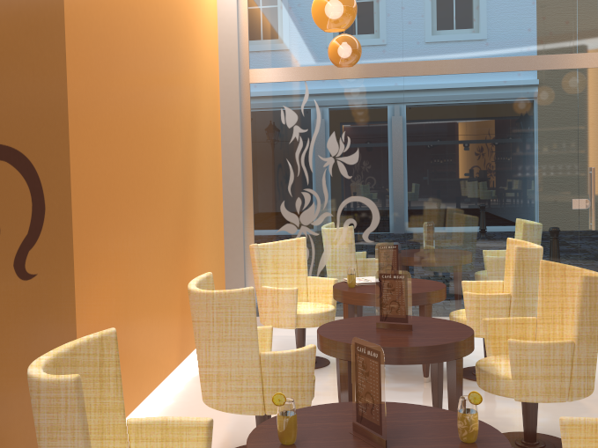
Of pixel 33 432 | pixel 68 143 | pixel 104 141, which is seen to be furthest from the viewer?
pixel 104 141

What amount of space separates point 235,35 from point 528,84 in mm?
2913

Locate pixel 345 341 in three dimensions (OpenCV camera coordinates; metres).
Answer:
(0.24, 0.62, 4.16)

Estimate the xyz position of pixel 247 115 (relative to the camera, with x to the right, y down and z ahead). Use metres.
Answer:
(-0.53, -1.11, 7.94)

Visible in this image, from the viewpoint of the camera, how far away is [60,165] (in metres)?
3.81

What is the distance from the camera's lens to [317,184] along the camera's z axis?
7.93 m

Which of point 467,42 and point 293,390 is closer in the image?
point 293,390

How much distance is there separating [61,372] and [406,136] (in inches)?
222

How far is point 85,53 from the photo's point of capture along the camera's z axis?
164 inches

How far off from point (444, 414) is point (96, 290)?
2174 millimetres

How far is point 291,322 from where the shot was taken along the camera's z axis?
20.2ft

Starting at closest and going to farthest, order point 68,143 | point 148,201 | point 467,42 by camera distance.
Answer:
1. point 68,143
2. point 148,201
3. point 467,42

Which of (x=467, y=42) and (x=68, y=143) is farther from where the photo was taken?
(x=467, y=42)

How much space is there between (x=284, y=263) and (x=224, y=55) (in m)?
2.39

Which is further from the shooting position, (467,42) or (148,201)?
(467,42)

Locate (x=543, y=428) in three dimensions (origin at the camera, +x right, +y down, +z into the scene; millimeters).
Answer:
(1471, 1230, 4824)

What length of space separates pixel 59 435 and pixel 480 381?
2.77 m

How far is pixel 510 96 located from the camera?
25.2 feet

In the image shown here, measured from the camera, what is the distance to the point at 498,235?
779 centimetres

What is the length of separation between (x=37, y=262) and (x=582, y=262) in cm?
576

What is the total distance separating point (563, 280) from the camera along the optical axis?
4664mm

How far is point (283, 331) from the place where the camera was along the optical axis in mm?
7808

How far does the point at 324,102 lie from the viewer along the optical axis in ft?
25.8
